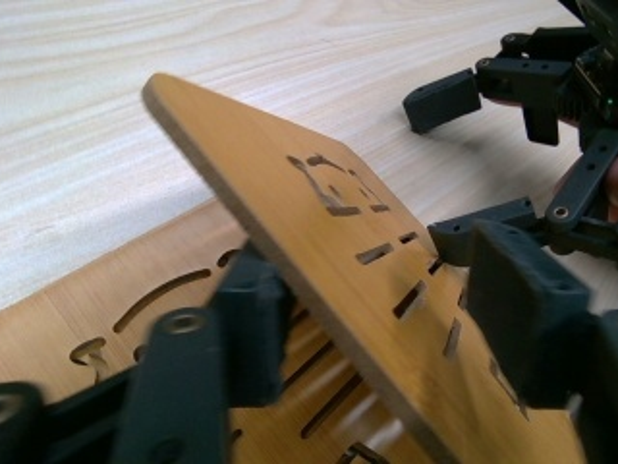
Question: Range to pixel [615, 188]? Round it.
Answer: around 0.15 metres

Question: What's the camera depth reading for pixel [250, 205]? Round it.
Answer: around 0.08 metres

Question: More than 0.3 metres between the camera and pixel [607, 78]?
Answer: no

